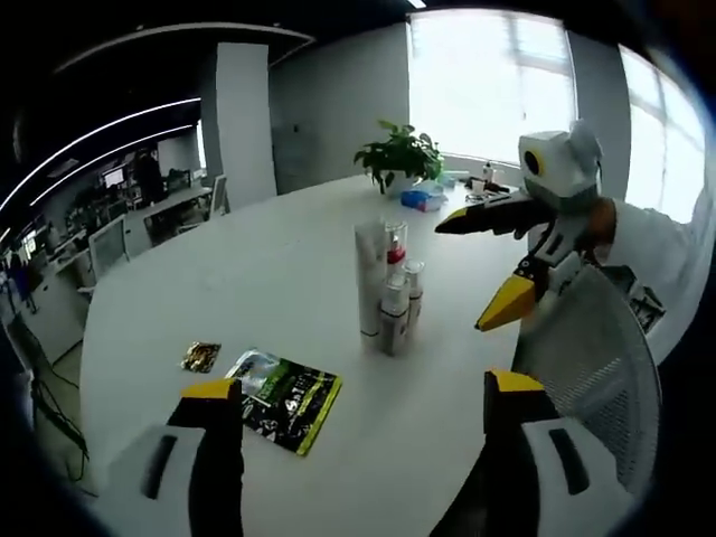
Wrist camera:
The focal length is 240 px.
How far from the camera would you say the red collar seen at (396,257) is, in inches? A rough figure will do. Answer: 12 inches
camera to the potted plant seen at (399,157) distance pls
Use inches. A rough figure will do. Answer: 37 inches
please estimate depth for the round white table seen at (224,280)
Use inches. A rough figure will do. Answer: 20 inches
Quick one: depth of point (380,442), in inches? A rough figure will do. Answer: 8 inches
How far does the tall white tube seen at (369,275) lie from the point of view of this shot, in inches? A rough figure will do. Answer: 10 inches
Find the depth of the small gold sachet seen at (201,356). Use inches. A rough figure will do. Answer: 12 inches
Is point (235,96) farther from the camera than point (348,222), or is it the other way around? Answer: Point (235,96)
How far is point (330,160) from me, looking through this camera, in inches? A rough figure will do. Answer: 118 inches
